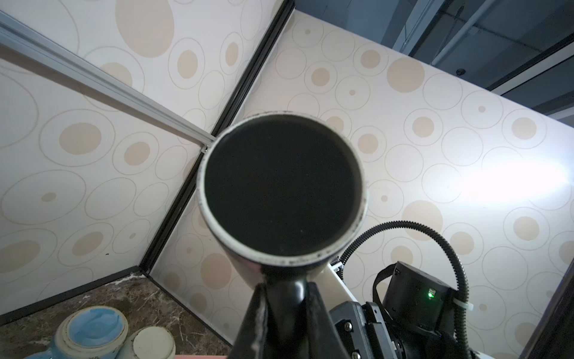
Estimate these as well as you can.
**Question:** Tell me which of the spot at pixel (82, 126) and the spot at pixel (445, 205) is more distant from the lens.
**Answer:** spot at pixel (445, 205)

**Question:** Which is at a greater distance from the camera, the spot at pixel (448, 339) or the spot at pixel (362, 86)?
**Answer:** spot at pixel (362, 86)

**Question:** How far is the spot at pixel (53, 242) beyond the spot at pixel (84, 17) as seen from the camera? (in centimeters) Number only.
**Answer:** 11.4

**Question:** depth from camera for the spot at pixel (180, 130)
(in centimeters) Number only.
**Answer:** 49.0

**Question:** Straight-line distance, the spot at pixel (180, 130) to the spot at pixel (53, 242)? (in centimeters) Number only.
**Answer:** 31.9

